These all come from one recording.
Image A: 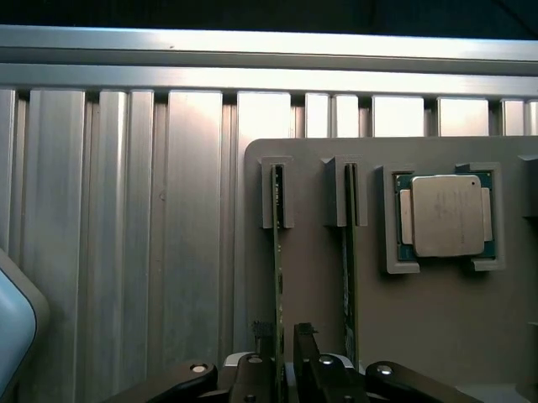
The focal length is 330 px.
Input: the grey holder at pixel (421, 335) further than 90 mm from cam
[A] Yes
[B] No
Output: [A] Yes
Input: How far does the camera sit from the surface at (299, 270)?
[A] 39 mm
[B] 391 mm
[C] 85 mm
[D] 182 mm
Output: [D] 182 mm
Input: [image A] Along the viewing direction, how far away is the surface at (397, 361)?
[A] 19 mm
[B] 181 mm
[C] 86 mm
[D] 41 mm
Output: [B] 181 mm
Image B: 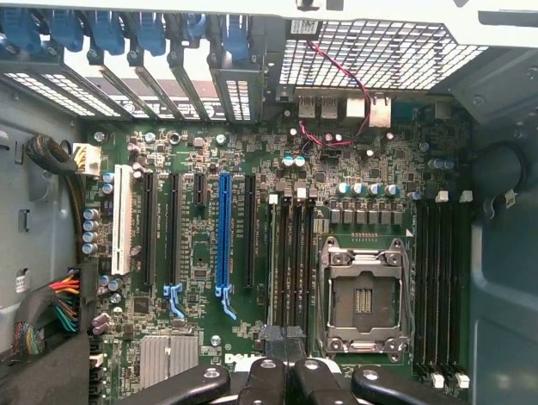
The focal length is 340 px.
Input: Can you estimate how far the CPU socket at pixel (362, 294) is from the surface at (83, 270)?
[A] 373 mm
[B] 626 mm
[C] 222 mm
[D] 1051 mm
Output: [C] 222 mm
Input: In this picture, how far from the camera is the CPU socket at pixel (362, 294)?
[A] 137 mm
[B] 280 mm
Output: [B] 280 mm
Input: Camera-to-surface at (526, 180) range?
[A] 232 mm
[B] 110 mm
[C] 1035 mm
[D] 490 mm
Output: [A] 232 mm
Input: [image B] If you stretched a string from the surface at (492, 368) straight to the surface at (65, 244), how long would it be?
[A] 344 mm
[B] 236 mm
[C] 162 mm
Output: [A] 344 mm
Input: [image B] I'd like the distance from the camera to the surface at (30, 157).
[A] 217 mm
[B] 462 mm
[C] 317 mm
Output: [A] 217 mm
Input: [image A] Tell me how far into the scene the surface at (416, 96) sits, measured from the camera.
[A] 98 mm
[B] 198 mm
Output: [B] 198 mm
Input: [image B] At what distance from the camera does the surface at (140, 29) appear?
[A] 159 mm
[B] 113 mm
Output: [A] 159 mm
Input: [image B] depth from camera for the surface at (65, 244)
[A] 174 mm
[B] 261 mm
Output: [B] 261 mm
